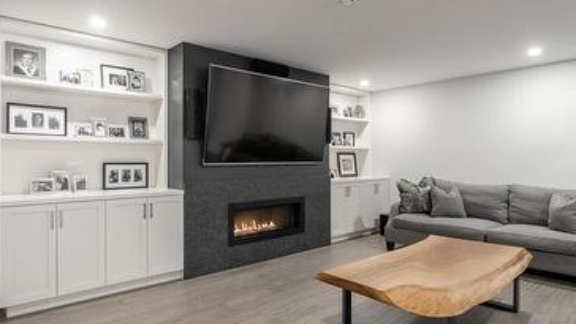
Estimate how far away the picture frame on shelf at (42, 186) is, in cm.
323.6
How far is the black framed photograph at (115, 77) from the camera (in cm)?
366.2
